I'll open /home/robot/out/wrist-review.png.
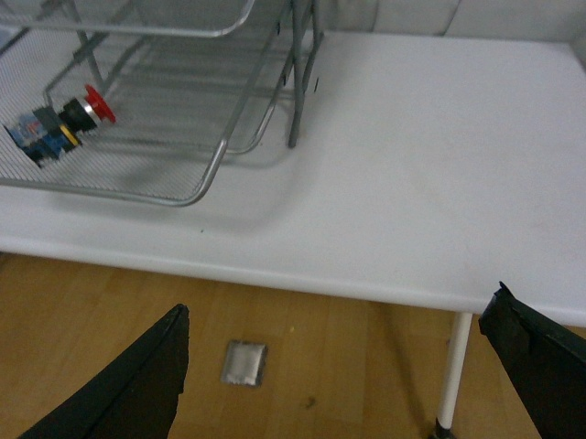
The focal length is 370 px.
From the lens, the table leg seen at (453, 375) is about 0.774 meters away.
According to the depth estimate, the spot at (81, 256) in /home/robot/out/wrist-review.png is 0.368 meters from the camera.
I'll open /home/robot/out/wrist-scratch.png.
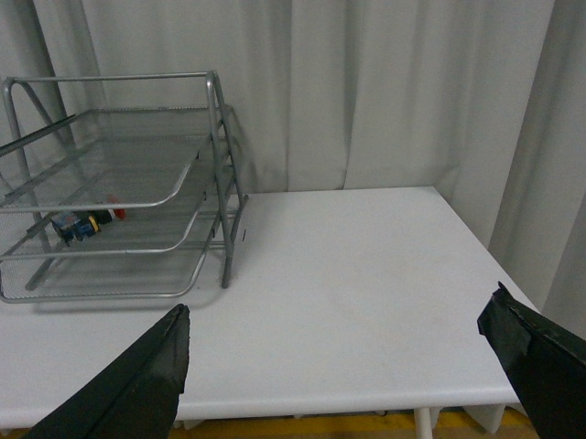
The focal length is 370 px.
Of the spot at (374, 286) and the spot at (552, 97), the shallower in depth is the spot at (374, 286).
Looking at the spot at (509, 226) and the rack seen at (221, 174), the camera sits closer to the rack seen at (221, 174).
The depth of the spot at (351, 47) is 0.613 meters.
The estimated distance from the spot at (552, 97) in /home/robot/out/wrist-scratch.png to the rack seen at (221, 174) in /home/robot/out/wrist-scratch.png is 0.600 meters.
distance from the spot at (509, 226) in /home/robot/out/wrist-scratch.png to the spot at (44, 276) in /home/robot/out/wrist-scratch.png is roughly 0.867 meters
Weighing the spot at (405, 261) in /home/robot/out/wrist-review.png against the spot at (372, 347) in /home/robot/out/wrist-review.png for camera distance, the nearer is the spot at (405, 261) in /home/robot/out/wrist-review.png.
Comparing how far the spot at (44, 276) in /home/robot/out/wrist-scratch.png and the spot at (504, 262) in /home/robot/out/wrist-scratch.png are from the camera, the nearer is the spot at (44, 276) in /home/robot/out/wrist-scratch.png.
